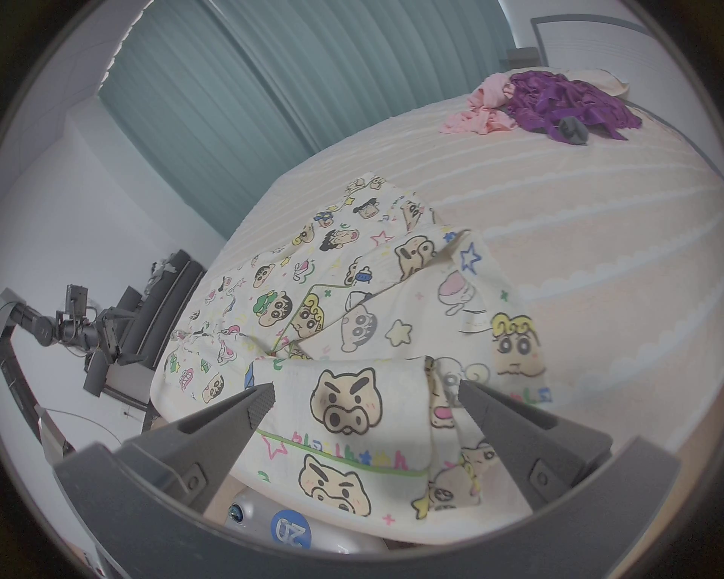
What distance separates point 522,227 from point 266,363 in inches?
10.76

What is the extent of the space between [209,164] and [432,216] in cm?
223.9

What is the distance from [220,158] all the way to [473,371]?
88.46 inches

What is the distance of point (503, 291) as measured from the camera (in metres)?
0.118

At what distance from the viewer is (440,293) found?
6.05 inches

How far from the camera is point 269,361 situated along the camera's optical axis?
15.2 centimetres

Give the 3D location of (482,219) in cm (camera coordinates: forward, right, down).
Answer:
(18.6, 13.2, -7.7)

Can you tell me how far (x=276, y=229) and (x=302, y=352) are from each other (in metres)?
0.403

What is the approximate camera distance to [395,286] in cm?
17.9

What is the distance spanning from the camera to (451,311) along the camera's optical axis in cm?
13.7

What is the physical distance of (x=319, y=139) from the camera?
1.264 m

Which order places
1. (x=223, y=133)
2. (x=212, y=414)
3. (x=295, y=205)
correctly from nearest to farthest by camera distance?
1. (x=212, y=414)
2. (x=295, y=205)
3. (x=223, y=133)

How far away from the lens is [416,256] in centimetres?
17.1

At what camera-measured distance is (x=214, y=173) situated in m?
1.463

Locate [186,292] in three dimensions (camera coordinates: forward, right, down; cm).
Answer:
(150.3, -170.6, 2.9)

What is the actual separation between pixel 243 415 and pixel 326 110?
170.2 cm

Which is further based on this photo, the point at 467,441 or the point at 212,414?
the point at 467,441

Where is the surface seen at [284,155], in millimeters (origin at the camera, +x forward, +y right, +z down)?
(1393, -655, -1134)

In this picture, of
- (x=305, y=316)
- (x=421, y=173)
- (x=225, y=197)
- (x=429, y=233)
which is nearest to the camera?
(x=429, y=233)

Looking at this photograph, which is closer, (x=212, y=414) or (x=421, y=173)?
(x=212, y=414)

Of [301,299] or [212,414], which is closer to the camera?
[212,414]

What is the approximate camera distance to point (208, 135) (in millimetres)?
1145

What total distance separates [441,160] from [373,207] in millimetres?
175
